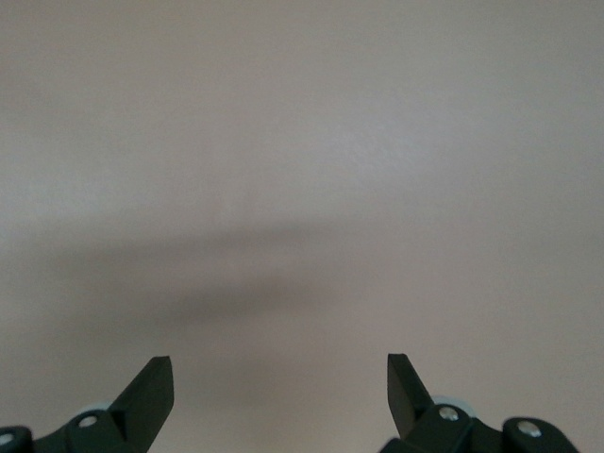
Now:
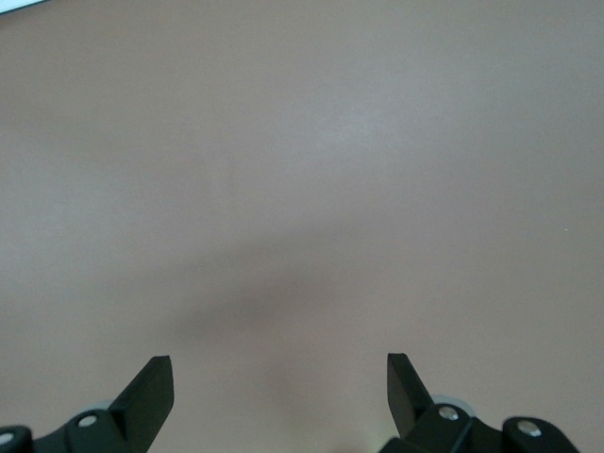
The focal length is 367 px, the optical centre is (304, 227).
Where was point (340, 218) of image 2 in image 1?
[366, 265]
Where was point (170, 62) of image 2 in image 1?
[191, 59]
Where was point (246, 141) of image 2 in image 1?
[269, 162]
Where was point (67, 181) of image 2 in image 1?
[53, 181]
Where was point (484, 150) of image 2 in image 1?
[546, 209]
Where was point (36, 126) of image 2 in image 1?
[24, 113]
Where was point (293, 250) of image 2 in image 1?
[306, 295]
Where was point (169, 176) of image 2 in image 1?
[173, 190]
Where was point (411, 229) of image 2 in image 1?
[447, 289]
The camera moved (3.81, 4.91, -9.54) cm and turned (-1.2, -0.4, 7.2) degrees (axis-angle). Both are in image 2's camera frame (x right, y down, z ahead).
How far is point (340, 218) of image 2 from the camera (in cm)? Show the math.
Same point in image 1: (366, 265)
Lens distortion: small
With the camera's turn undone = (366, 265) rotated by (1.2, 0.4, -7.2) degrees = (372, 249)
Disparity in x = 372 - 340 = 32 px
Pixels from centre = 372 - 304 = 68 px
Depth = (focal length * move right - pixels from centre * move ahead) / disparity = (367 * 3.81 - 68 * (-9.54)) / 32 = (1398.27 - (-648.72)) / 32 = 2046.99 / 32 = 64.0 cm
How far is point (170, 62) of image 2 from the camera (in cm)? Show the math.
Same point in image 1: (191, 59)
Lens distortion: small
With the camera's turn undone = (191, 59) rotated by (1.2, 0.4, -7.2) degrees = (172, 66)
Disparity in y = 66 - 62 = 4 px, too small to triangulate
Depth by eye: about 60.3 cm
